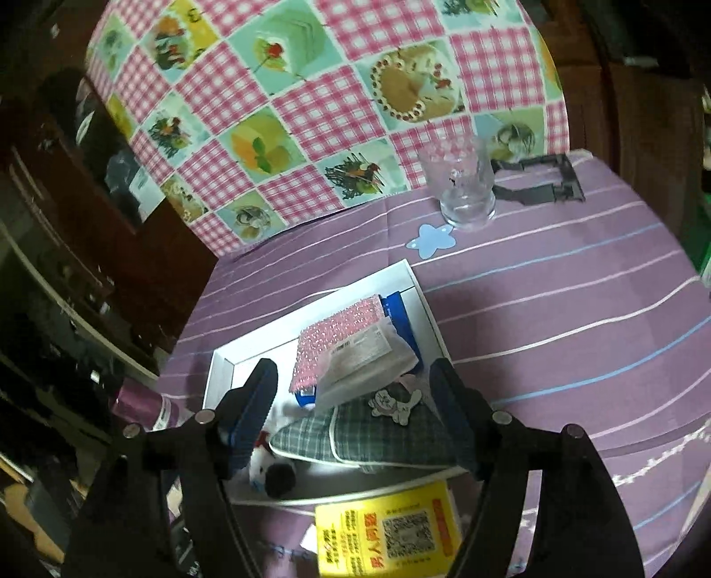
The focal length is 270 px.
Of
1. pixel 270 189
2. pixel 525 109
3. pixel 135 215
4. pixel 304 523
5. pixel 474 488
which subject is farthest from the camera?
pixel 135 215

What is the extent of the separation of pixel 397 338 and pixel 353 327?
69mm

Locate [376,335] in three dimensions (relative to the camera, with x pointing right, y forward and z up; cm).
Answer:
(1.9, 20.8, -3.3)

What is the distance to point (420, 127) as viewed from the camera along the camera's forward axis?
1.069ft

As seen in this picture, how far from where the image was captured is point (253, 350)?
12.87 inches

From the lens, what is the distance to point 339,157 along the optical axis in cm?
38.4

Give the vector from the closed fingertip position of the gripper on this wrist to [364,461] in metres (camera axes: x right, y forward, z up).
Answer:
(0.007, 0.022, -0.071)

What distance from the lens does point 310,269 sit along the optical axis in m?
0.41

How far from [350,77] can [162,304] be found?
1.03 m

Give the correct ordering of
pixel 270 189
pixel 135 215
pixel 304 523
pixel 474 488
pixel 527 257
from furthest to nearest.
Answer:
pixel 135 215 > pixel 270 189 > pixel 527 257 > pixel 304 523 > pixel 474 488

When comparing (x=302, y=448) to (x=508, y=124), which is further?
(x=508, y=124)

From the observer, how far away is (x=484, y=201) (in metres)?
0.28

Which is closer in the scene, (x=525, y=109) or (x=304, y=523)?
(x=304, y=523)

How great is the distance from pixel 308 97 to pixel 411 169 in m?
0.20

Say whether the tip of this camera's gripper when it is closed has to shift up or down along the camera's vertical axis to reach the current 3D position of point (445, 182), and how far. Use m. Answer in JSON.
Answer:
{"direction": "up", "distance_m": 0.155}

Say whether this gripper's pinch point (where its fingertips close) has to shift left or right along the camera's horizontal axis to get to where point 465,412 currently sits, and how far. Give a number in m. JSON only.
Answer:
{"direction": "right", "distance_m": 0.035}

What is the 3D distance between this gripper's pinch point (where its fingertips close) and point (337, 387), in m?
0.06

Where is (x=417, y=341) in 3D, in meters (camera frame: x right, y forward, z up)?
(0.060, 0.242, -0.044)

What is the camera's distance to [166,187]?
44.3 cm

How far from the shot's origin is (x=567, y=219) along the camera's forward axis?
9.09 inches

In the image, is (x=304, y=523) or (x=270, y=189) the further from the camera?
(x=270, y=189)

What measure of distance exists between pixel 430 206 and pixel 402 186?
0.284 ft

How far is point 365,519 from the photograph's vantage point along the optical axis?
139mm

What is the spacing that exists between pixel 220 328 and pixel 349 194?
1.063 feet

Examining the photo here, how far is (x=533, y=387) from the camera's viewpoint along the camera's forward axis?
16.3cm

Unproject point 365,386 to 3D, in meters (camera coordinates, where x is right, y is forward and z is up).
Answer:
(0.009, 0.177, -0.063)

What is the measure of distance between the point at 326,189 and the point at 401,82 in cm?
22.4
